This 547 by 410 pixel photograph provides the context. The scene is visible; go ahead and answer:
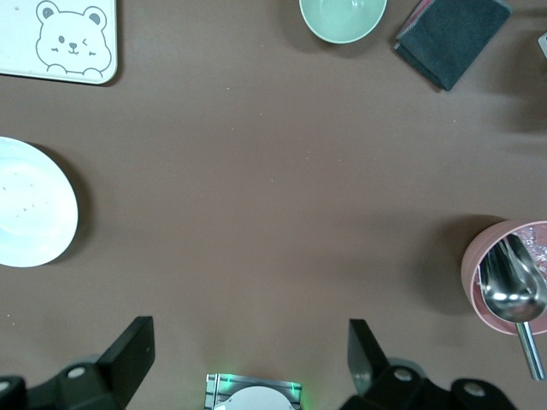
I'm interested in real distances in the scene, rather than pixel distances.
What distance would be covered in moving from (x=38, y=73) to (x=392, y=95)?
0.56m

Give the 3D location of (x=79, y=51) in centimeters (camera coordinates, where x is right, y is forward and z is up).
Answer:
(-30.7, 51.1, 24.2)

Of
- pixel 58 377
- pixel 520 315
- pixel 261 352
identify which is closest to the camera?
pixel 58 377

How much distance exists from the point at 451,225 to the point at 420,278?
4.41 inches

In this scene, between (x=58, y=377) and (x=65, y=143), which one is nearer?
(x=58, y=377)

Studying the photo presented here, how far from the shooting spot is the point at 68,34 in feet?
1.66

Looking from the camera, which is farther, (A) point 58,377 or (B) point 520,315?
(B) point 520,315

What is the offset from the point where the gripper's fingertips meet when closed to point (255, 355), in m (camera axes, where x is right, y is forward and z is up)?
(-0.030, 0.493, -0.238)

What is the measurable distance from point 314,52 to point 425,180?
0.28 m

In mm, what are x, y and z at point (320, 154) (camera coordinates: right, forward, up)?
(76, 553, 87)

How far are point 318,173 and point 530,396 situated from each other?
2.109ft

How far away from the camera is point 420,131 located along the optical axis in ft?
1.78

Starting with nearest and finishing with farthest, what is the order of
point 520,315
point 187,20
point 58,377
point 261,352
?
point 58,377 → point 187,20 → point 520,315 → point 261,352

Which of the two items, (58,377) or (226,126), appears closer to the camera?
(58,377)

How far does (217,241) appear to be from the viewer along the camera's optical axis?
59.4 centimetres

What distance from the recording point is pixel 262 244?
595 mm

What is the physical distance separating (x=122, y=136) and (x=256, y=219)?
0.865ft

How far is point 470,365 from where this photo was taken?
657mm

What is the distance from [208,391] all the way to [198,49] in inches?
25.65

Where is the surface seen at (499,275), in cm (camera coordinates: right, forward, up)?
(37.5, 54.9, -11.6)

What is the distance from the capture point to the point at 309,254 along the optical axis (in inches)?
23.61

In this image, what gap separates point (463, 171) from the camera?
559 millimetres

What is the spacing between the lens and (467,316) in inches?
24.80

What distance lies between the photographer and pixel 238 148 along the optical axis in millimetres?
551

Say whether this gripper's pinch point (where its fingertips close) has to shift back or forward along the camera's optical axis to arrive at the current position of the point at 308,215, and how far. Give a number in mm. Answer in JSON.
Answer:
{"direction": "forward", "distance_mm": 417}

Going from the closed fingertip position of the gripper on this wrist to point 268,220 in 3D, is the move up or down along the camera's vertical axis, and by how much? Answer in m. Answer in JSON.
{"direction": "up", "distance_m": 0.034}

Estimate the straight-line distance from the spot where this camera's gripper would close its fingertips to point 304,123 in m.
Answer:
0.43
